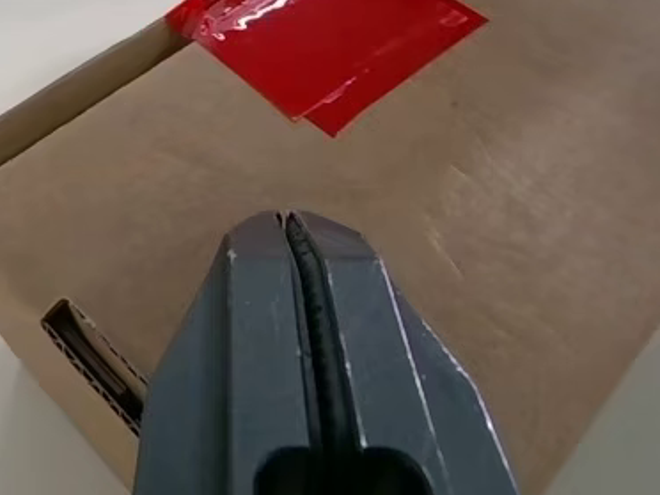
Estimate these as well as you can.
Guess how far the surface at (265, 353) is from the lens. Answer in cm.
That's 6.3 centimetres.
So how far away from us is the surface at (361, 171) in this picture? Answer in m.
0.117 metres.
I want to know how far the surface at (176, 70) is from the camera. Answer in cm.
I'd estimate 12.4 centimetres.
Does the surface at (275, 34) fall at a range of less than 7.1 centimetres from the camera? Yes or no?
no
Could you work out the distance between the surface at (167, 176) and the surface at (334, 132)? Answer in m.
Estimated: 0.030 metres.
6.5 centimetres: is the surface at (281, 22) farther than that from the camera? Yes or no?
yes
